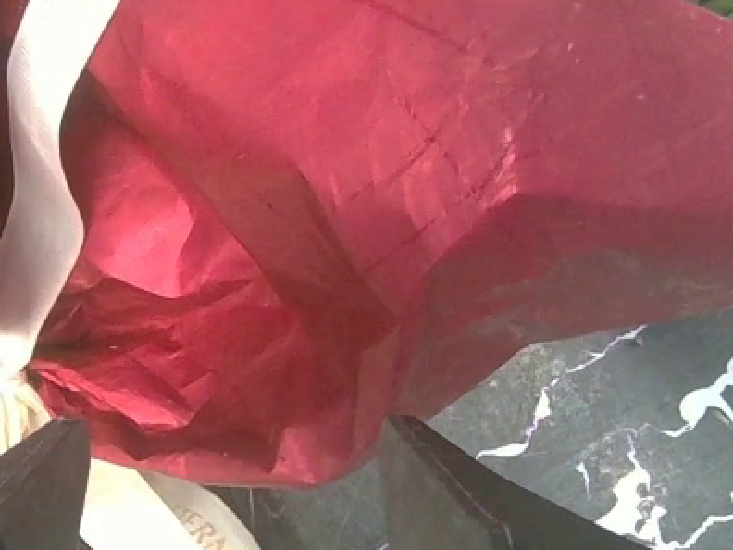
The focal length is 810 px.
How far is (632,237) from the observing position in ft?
0.450

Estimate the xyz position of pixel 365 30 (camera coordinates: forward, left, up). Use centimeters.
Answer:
(13.6, 0.1, 4.0)

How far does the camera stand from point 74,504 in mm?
131

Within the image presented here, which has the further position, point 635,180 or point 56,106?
point 56,106

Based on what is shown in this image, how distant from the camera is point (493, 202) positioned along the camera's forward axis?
13.2 cm

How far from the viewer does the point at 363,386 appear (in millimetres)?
161

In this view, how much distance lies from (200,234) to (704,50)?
0.411ft

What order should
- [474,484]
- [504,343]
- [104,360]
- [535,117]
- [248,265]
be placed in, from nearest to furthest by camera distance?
[474,484] → [535,117] → [504,343] → [248,265] → [104,360]

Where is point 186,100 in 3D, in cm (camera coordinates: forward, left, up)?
(15.5, 3.5, 3.4)

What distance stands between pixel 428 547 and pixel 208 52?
3.82 inches

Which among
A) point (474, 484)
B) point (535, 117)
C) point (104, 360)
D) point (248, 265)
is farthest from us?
point (104, 360)

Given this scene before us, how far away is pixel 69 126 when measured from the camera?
0.195 m

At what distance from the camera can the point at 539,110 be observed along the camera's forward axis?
0.416 ft

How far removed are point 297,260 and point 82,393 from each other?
4.23 inches

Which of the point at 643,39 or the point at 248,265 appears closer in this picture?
the point at 643,39

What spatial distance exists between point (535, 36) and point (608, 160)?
22 mm

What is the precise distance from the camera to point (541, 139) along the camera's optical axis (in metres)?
0.128

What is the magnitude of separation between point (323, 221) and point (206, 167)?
3.1cm

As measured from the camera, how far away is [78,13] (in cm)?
16.5

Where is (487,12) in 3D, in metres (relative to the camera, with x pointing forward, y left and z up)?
(0.127, -0.017, 0.039)

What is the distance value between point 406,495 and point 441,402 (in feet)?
0.169

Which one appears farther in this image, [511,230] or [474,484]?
[511,230]

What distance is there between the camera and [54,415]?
0.235 meters
